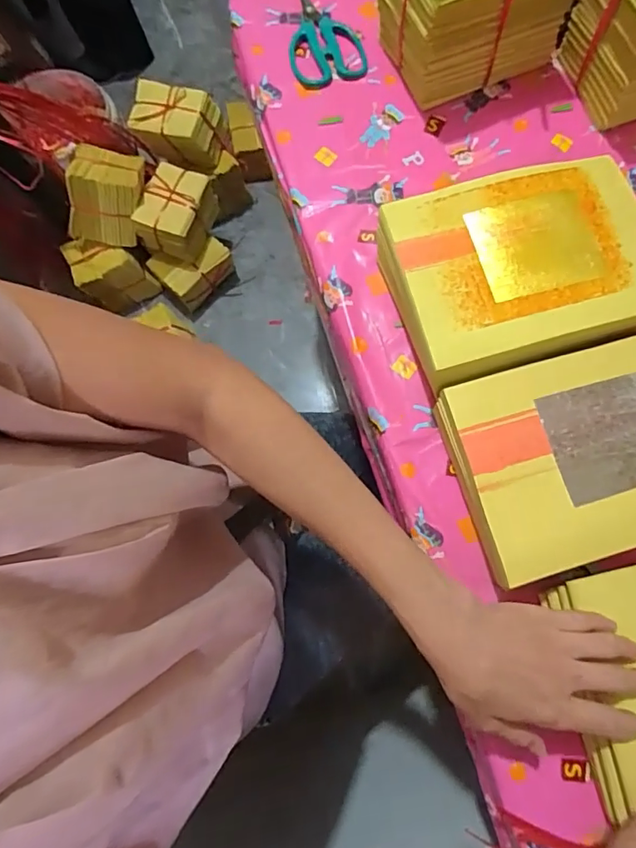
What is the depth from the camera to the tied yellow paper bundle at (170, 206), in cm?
117.2
